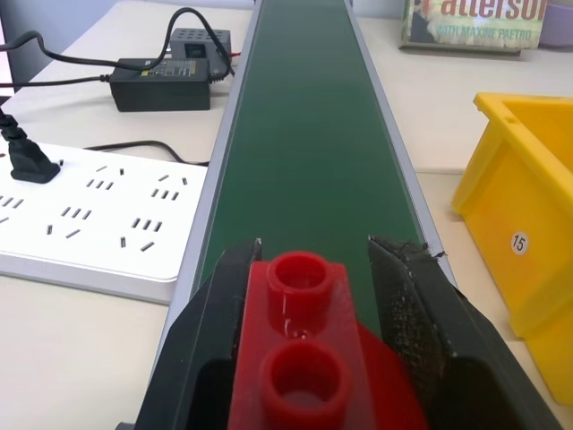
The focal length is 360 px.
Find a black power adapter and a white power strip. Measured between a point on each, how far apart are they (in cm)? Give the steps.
Black power adapter: at (175, 85), depth ~ 33.2 cm
White power strip: at (106, 227), depth ~ 19.6 cm
Offset in the image plane ~ 13.0 cm
Depth offset = 33.2 - 19.6 = 13.6 cm
Straight-line distance = sqrt(offset in the image plane**2 + depth offset**2) = sqrt(13.0**2 + 13.6**2) = 18.8 cm
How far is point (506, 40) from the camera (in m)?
0.46
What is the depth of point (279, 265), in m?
0.07
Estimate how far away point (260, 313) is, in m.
0.06
